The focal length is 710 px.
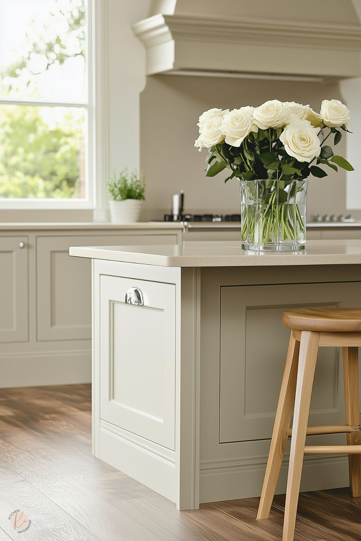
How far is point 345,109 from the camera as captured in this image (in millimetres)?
2260

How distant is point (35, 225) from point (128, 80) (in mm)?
1402

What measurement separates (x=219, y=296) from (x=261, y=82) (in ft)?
10.8

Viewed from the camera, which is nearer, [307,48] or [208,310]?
[208,310]

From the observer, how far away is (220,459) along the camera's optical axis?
2.33 meters

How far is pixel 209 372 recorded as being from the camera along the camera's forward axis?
229 centimetres

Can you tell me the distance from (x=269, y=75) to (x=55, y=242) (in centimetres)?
201

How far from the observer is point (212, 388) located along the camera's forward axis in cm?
230

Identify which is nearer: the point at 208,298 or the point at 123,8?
the point at 208,298

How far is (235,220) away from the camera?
4.83 m

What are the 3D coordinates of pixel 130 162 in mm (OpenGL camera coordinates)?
(-345, 740, -4887)

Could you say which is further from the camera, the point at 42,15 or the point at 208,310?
the point at 42,15

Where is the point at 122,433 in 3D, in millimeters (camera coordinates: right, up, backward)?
(-212, -601, -2613)

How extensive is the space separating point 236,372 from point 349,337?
1.65 feet

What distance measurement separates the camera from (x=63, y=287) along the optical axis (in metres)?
4.16

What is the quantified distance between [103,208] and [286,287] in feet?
8.73

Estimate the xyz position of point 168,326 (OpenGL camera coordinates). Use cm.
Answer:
(-4, -18, -230)

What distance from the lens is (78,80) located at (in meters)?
4.81

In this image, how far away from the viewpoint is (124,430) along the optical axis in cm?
260

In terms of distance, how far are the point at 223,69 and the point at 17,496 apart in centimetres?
315

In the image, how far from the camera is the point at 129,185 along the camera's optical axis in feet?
15.6
